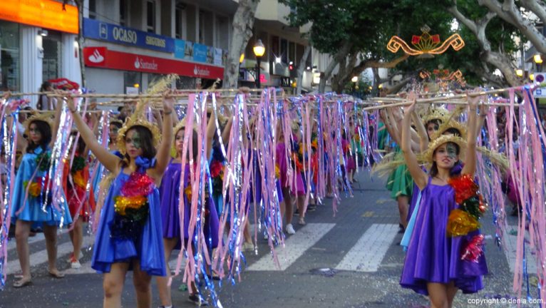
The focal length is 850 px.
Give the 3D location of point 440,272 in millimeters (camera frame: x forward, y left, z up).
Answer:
(5945, -1172, -828)

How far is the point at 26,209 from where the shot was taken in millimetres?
8734

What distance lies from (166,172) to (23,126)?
304 cm

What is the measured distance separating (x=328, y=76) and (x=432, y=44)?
15.7 feet

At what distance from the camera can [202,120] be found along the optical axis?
6.58m

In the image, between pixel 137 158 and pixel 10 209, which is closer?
pixel 137 158

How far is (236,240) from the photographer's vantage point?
7297mm

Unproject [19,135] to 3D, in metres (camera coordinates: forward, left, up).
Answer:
(9.13, 2.72, 0.19)

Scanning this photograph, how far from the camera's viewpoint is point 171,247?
25.0 feet

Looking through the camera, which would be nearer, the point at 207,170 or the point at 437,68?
the point at 207,170

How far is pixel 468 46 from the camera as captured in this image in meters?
43.4

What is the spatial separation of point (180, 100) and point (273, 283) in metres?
2.10

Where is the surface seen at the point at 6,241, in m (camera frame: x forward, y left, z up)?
(7.78, 2.43, -0.80)

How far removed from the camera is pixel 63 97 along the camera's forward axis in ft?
21.4

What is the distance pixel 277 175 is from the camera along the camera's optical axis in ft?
38.5

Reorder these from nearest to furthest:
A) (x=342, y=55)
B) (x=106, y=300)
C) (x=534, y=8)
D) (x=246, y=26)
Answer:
(x=106, y=300) → (x=534, y=8) → (x=246, y=26) → (x=342, y=55)

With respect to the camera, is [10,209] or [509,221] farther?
[509,221]

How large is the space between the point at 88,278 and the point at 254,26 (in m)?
28.7

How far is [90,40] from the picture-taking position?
22281 mm

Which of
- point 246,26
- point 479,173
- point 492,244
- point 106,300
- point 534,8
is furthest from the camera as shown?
point 246,26

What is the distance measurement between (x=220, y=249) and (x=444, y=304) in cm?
199

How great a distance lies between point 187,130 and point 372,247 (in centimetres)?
536

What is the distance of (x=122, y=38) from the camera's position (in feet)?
77.7
